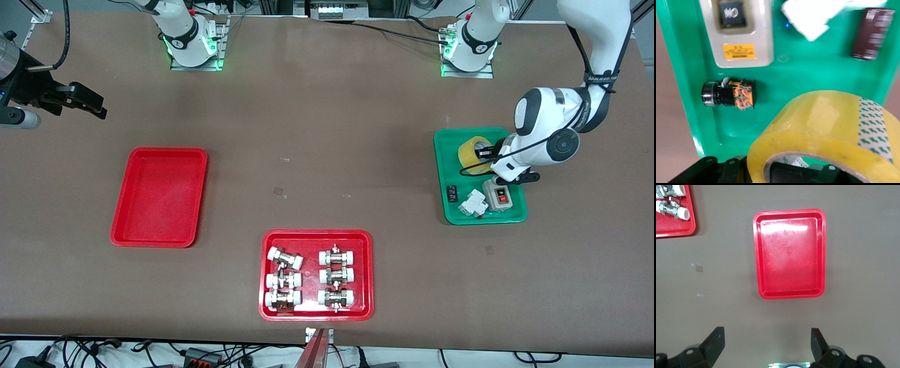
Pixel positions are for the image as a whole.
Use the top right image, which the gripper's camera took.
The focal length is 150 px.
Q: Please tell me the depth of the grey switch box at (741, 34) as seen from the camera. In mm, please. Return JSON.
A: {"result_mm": 133}
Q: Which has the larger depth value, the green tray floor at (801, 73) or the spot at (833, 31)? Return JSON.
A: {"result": "green tray floor at (801, 73)"}
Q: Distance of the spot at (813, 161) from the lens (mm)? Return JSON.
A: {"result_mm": 124}
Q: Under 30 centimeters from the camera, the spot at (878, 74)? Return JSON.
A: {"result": true}
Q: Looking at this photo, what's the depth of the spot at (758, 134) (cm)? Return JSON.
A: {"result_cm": 25.5}
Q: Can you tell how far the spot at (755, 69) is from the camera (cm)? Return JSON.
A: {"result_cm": 20.2}
